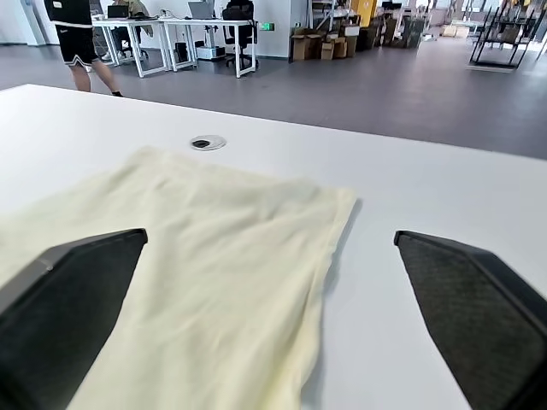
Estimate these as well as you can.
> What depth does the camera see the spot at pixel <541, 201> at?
28.0 cm
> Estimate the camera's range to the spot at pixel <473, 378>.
6.0 cm
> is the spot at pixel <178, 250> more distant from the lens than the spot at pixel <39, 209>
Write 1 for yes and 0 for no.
0
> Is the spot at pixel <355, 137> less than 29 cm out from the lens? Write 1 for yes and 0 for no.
0
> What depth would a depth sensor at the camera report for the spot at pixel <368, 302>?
18.7 cm
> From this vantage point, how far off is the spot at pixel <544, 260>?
21.4 cm
